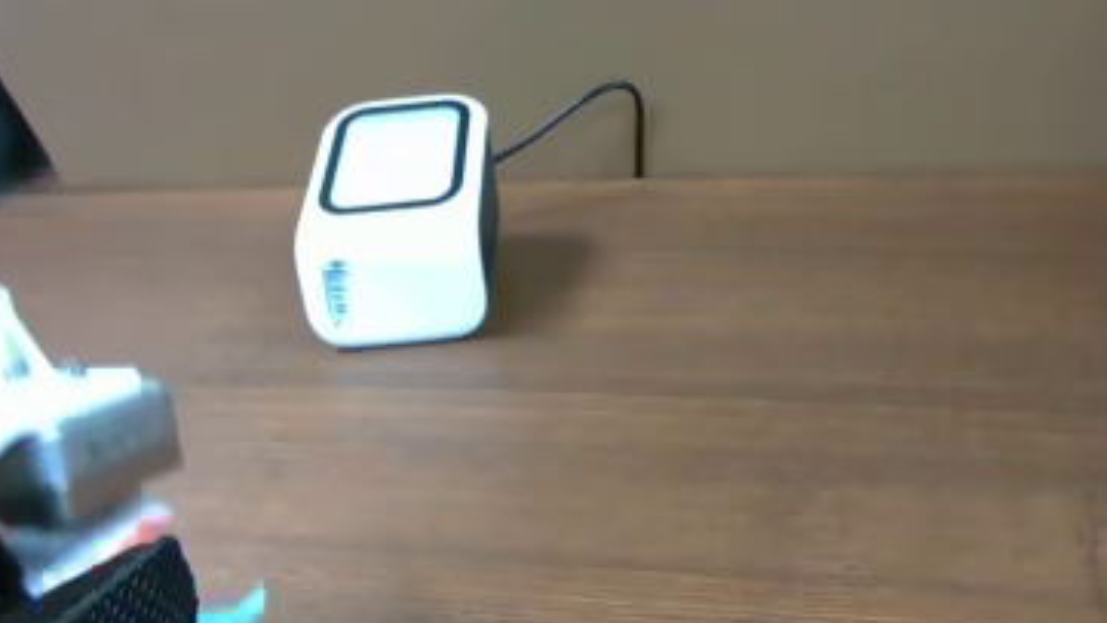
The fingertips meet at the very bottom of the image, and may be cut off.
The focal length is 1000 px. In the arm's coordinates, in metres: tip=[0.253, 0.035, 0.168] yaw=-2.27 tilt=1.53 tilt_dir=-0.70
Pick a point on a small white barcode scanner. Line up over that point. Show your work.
Small white barcode scanner: pixel (397, 213)
Where the gripper would land: below the picture
Error right in the picture ≈ -0.144 m
Error up in the picture ≈ 0.357 m
Picture right, in the arm's axes = (cos(yaw), sin(yaw)) = (cos(-2.27), sin(-2.27)) = (-0.644, -0.765)
Picture up, in the arm's axes = (-sin(yaw), cos(yaw)) = (0.765, -0.644)
Move = error right × picture right + error up × picture up = -0.144 × (-0.644, -0.765) + 0.357 × (0.765, -0.644) = (0.366, -0.120) m
Goal = tip + move = (0.253, 0.035) + (0.366, -0.120) = (0.619, -0.085) m
Distance to move = √(0.366² + (-0.120)²) = 0.385 m
Lined up before moving (within 0.02 m)? 0.385 ≥ 0.02, so no
